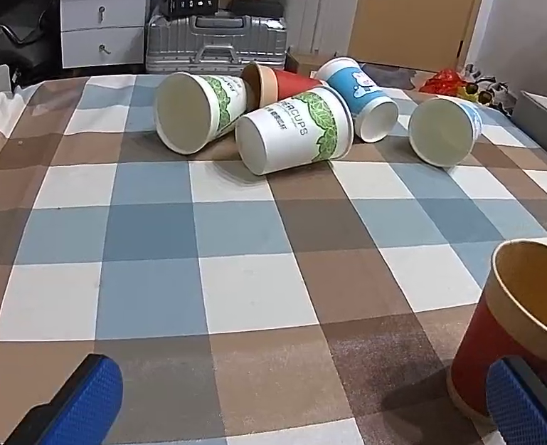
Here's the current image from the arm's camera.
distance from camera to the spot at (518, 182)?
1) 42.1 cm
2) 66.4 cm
1)
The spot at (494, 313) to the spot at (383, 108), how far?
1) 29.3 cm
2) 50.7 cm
1)
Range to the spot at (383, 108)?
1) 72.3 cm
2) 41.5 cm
2)
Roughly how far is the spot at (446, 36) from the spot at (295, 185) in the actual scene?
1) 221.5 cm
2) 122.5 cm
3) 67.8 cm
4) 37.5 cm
1)
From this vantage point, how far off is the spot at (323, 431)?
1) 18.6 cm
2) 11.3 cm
1)
